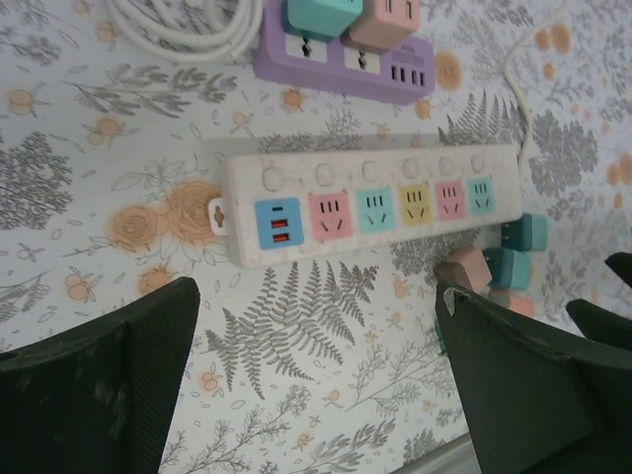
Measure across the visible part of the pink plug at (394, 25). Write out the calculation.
Real size ≈ 4.8 cm
Opposite edges: (351, 25), (419, 25)
Apparent size = 419 - 351 = 68 px
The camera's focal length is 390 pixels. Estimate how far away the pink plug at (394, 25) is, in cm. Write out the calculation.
Depth = focal length × real size / apparent size = 390 × 4.8 / 68 = 27.5 cm
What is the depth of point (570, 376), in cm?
6.9
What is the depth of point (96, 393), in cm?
8.2
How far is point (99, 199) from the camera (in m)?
0.248
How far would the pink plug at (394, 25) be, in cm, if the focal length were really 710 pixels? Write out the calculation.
Depth = focal length × real size / apparent size = 710 × 4.8 / 68 = 50.1 cm
